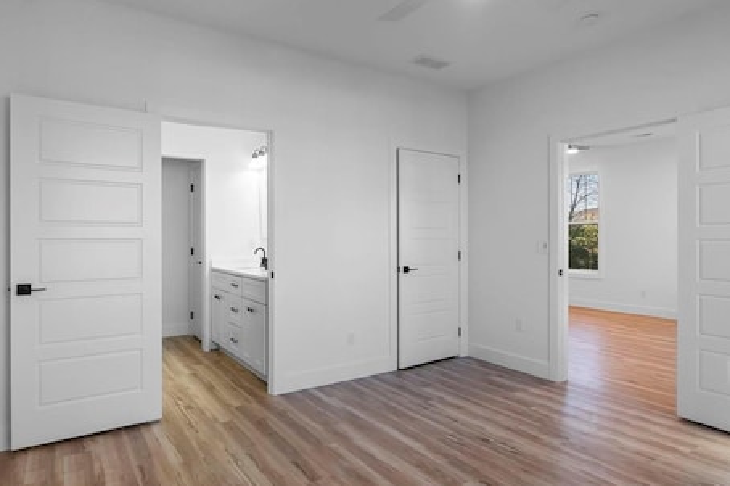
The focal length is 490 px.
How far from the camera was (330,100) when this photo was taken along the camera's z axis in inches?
172

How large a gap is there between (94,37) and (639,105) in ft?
13.2

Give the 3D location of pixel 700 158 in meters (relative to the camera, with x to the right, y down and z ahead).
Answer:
(2.31, -0.58, 3.29)

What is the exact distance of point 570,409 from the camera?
12.0ft

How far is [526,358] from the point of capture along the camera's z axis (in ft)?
15.2

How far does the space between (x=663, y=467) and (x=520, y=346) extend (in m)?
2.01

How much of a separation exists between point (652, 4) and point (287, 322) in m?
3.60

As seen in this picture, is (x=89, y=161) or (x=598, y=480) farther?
(x=89, y=161)

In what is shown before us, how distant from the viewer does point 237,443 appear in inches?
123

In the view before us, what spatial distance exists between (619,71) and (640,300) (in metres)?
5.04

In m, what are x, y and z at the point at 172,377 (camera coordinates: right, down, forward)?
(-1.75, 1.22, 4.54)

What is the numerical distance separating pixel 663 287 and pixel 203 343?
669 centimetres

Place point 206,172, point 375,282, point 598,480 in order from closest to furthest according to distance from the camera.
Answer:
point 598,480, point 375,282, point 206,172

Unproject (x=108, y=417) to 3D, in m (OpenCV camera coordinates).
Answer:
(-1.70, 1.15, 3.31)

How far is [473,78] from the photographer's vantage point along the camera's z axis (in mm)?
4824

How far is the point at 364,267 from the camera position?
456cm

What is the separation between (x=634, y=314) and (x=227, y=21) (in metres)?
7.30

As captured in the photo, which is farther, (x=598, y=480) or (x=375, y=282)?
(x=375, y=282)

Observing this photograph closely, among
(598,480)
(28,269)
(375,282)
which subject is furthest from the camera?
(375,282)

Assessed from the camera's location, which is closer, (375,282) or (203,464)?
(203,464)

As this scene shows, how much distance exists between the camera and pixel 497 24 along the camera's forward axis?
11.9ft

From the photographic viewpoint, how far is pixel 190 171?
6248 mm

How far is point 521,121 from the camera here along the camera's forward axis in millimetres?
4693
